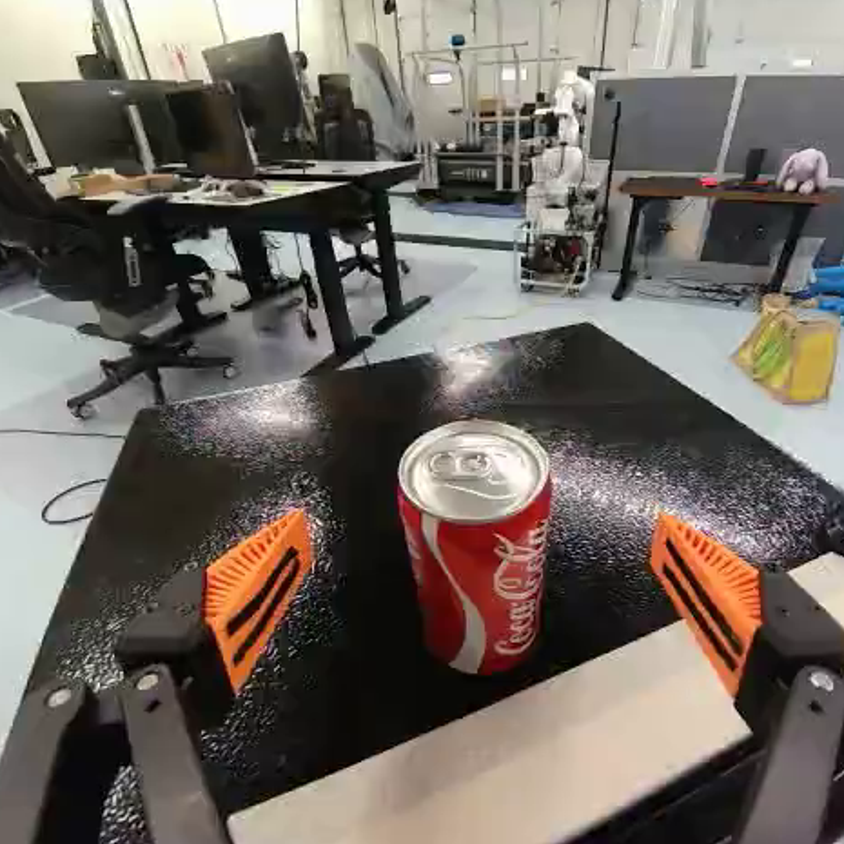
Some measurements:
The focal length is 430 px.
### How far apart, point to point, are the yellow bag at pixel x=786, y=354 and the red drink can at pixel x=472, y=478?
210.9 cm.

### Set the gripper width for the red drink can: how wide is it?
5.1 cm.

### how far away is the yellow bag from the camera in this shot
179.4 cm.

